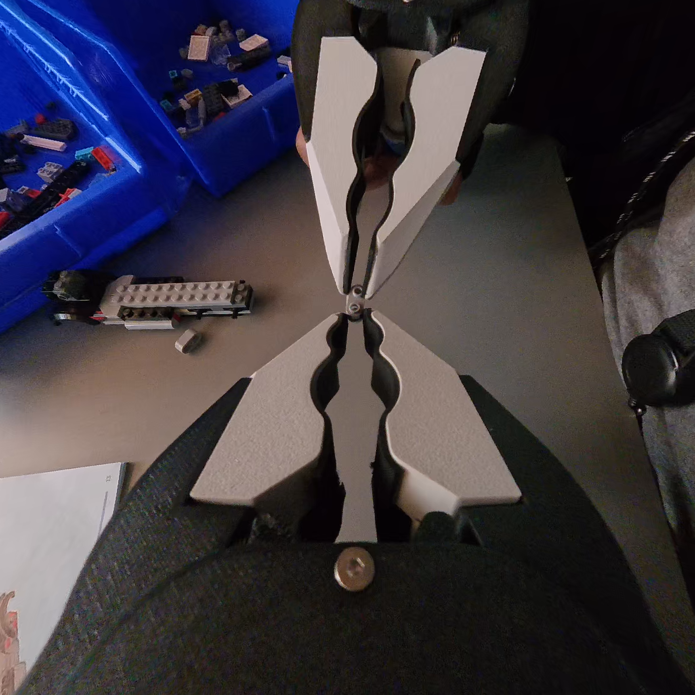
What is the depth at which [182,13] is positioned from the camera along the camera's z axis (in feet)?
1.24

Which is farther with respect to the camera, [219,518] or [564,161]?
[564,161]

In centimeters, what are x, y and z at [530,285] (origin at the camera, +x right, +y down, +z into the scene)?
(11.3, -3.8, 19.8)

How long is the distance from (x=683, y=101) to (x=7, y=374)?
447mm

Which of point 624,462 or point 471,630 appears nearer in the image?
point 471,630

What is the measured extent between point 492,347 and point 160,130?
0.800ft

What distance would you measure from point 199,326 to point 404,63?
18.0 centimetres

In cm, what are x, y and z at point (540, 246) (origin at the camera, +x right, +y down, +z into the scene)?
(12.6, -6.5, 20.9)

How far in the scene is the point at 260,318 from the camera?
212 mm

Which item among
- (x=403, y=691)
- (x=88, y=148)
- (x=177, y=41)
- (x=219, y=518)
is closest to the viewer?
(x=403, y=691)

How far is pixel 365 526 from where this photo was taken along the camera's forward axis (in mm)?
153

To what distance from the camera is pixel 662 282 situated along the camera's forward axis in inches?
6.17

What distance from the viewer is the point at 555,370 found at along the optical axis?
0.17m

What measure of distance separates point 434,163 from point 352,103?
42mm

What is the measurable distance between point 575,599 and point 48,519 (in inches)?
9.04

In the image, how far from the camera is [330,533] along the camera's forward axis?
15.2cm

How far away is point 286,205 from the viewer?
0.25m

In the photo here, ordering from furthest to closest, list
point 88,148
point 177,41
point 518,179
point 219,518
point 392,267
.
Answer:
point 177,41
point 88,148
point 518,179
point 392,267
point 219,518

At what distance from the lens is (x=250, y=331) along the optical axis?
208 mm

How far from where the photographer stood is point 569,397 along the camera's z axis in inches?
6.56

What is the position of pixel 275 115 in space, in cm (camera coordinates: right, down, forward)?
(-5.2, -16.7, 23.6)

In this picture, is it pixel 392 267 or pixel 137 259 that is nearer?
pixel 392 267

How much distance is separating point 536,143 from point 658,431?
8.88 inches
